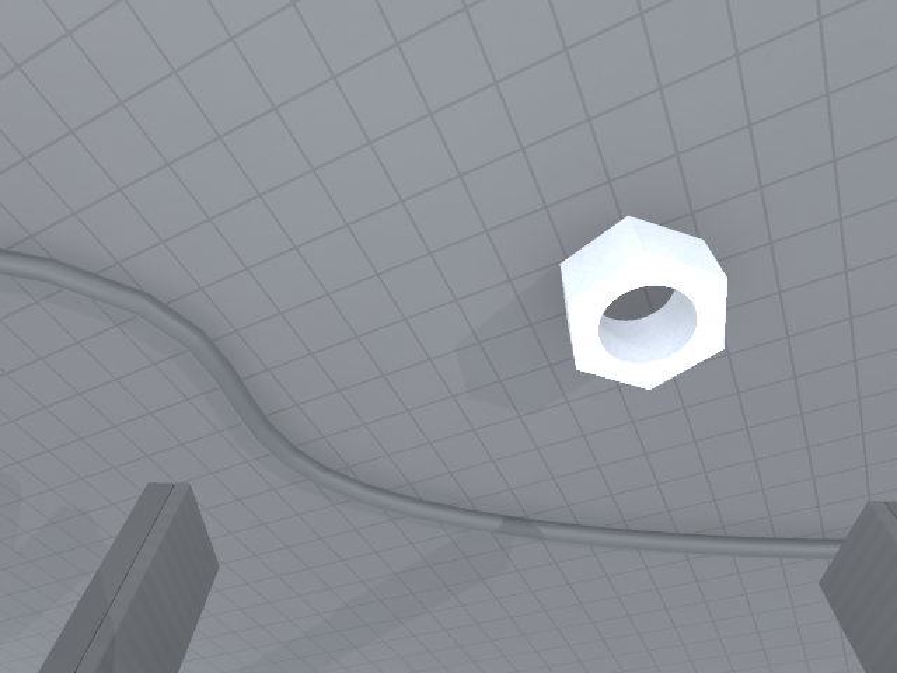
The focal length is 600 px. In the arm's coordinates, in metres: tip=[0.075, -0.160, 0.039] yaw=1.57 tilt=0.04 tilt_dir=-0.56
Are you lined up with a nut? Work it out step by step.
Nut: pixel (656, 332)
Spot straight below the gripper: (511, 379)
Offset right in the image ≈ 0.026 m
Offset up in the image ≈ 0.018 m
Image right, in the arm's axes = (cos(yaw), sin(yaw)) = (cos(1.57), sin(1.57)) = (0.001, 1.000)
Image up, in the arm's axes = (-sin(yaw), cos(yaw)) = (-1.000, 0.001)
Move = offset right * image right + offset up * image up = 0.026 * (0.001, 1.000) + 0.018 * (-1.000, 0.001) = (-0.018, 0.026) m
Target = tip + move = (0.075, -0.160) + (-0.018, 0.026) = (0.057, -0.134) m
Length of the move = sqrt((-0.018)^2 + 0.026^2) = 0.032 m
Lined up (within 0.02 m)? 0.032 >= 0.02, so no
